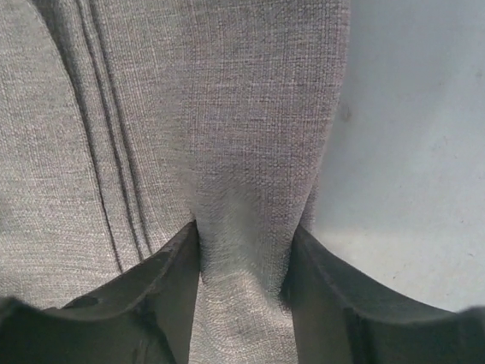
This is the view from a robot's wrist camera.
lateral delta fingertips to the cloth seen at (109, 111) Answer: 4.7 cm left
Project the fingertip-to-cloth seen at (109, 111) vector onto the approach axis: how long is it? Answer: 2.2 cm
